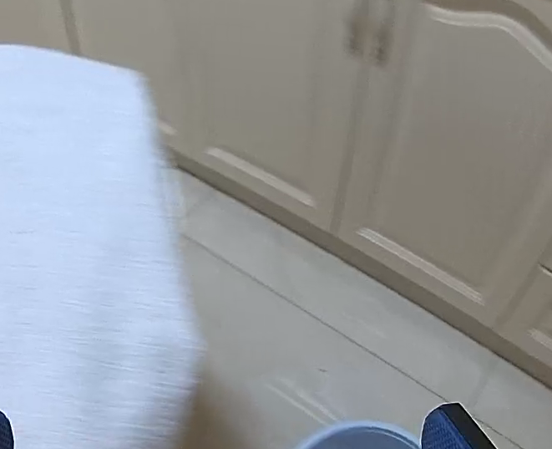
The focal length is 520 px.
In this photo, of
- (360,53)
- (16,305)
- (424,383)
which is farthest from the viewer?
(424,383)

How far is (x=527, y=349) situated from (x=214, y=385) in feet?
2.08

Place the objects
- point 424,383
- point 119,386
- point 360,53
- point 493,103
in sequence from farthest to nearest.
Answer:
1. point 424,383
2. point 360,53
3. point 493,103
4. point 119,386

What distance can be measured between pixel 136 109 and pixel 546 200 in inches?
25.59

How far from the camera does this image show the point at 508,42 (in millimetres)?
618

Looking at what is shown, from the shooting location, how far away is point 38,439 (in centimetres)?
19.4

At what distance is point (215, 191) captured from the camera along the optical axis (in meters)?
1.29

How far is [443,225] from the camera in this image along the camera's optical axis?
89.7 cm

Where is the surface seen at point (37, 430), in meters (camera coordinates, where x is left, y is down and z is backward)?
(0.104, 0.090, -0.197)

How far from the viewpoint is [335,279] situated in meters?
1.13

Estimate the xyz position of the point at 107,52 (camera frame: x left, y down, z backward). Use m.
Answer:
(0.403, -0.430, -1.173)

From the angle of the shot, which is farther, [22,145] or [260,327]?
[260,327]

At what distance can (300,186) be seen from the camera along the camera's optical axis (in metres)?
1.08

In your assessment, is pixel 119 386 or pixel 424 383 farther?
pixel 424 383

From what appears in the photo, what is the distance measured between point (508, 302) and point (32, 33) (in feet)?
3.96

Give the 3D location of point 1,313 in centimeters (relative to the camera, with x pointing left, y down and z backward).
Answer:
(14.2, 4.5, -23.7)

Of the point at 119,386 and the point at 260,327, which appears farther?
the point at 260,327

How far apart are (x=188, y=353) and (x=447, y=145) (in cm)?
66.7

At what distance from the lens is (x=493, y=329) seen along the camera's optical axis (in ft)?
3.17

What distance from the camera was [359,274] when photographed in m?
1.14

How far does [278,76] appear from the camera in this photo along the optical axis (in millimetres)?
918

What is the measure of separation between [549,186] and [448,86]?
21.3 cm

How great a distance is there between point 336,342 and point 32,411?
871mm
